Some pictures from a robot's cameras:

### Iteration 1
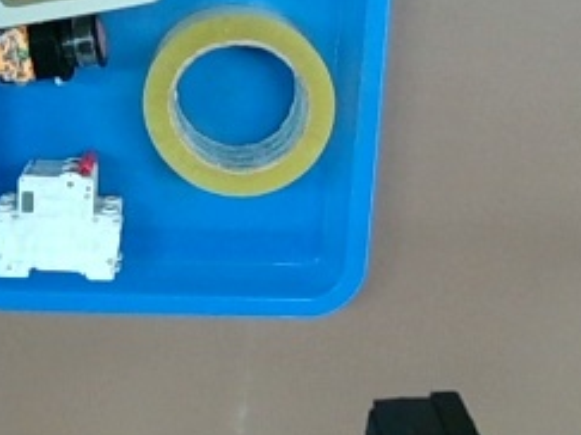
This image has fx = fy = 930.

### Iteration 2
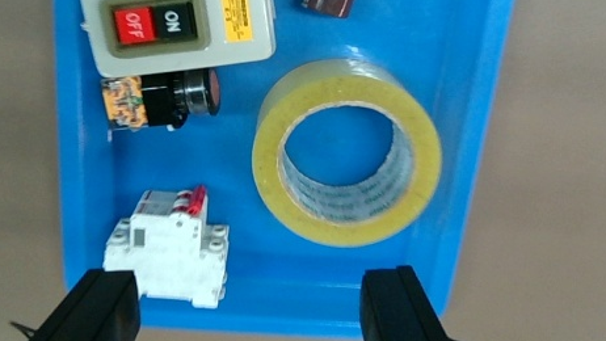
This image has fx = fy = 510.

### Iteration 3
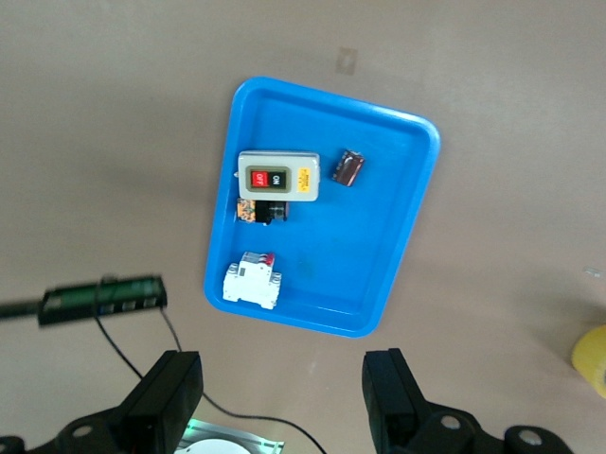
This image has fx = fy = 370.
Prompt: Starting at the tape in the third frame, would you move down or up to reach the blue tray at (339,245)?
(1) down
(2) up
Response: (2) up

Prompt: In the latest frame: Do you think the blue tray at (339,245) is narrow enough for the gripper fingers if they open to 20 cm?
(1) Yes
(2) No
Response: (2) No

